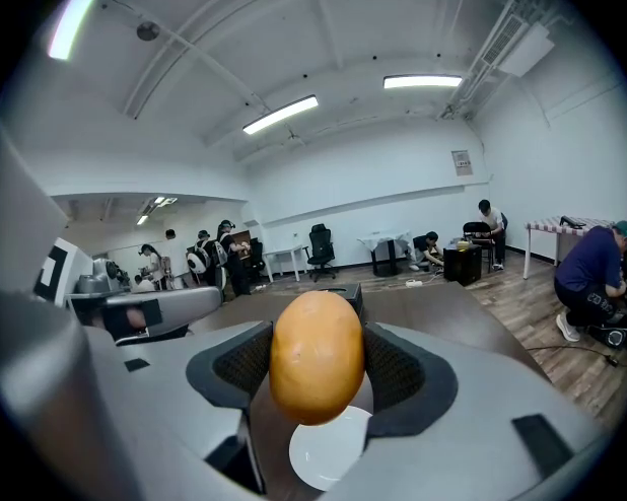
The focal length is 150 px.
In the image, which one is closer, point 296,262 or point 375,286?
point 375,286

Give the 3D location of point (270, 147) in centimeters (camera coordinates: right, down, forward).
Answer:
(-104.1, -245.8, 321.8)

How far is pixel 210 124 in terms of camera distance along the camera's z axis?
2192 mm

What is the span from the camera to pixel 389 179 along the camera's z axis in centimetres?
293.9

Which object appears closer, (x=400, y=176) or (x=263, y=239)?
(x=400, y=176)

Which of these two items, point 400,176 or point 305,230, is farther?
point 305,230

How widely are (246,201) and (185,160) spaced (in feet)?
6.006

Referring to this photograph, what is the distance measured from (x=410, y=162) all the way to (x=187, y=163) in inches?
178.00

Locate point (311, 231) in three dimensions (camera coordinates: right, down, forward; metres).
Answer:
(-0.037, -0.455, 3.704)

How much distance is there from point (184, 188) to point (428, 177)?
15.935 ft

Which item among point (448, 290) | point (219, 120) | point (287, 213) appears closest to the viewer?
point (448, 290)

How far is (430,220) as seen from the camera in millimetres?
2855

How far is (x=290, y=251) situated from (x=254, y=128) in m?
2.500

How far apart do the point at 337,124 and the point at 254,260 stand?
3.855 m

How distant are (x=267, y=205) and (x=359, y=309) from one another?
4.010m

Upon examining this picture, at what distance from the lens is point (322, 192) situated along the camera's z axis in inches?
136.64

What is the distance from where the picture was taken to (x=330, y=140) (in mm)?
3125

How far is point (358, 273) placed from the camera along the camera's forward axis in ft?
10.379

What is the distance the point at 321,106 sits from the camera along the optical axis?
2343 mm

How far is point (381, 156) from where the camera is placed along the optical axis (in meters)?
2.869

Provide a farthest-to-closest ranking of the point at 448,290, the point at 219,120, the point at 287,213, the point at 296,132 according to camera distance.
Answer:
the point at 287,213 → the point at 296,132 → the point at 219,120 → the point at 448,290

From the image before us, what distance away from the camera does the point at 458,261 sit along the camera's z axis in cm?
163.1

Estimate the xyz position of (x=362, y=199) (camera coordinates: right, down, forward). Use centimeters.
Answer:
(108.7, -113.5, 322.2)
